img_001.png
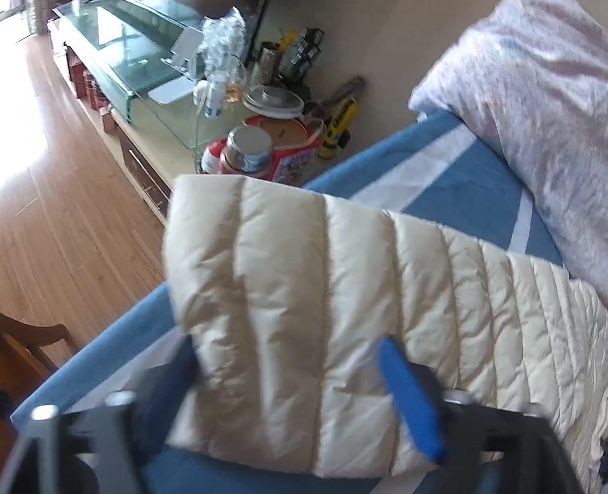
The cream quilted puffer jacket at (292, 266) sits 13.2 centimetres from the camera.
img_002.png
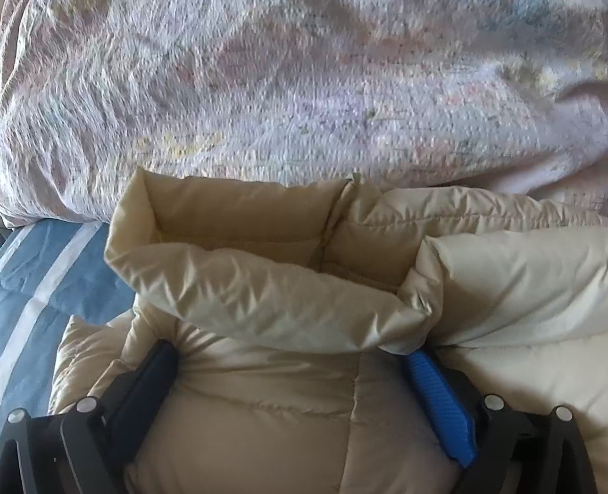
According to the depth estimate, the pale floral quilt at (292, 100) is 12.9 centimetres from the camera.
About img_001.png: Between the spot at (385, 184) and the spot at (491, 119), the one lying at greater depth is the spot at (491, 119).
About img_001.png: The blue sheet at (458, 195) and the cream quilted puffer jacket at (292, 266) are 19.9 centimetres apart.
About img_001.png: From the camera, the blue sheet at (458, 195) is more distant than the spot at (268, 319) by 12.7 centimetres.
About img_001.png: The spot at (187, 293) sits 11.1 centimetres from the camera.
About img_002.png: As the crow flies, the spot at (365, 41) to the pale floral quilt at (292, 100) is 4.7 centimetres.
